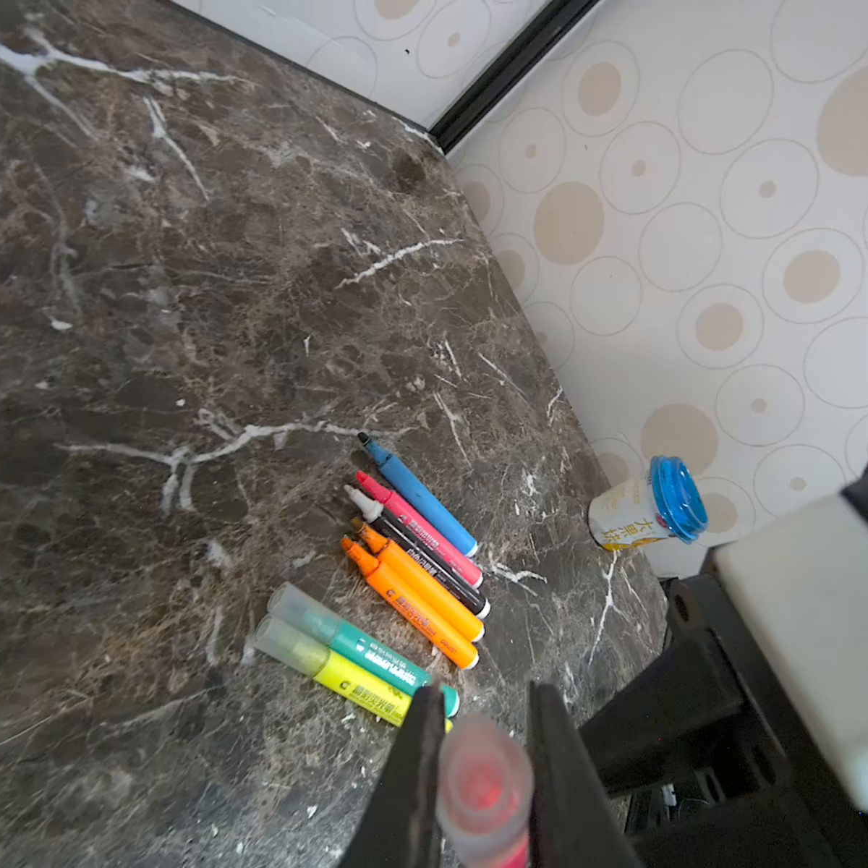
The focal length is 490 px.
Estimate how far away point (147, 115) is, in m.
0.308
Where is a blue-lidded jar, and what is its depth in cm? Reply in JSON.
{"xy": [651, 508], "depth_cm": 52.4}
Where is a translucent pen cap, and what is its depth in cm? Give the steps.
Location: (280, 640)
Opposite edges: (257, 627), (323, 665)
Span in pixels = √((323 - 257)² + (665 - 627)²) = 76 px
Physical span ≈ 3.7 cm
Distance = focal length · physical span / span in pixels = 490 · 3.7 / 76 = 23.9 cm
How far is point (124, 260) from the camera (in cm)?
25.9
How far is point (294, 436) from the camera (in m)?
0.300
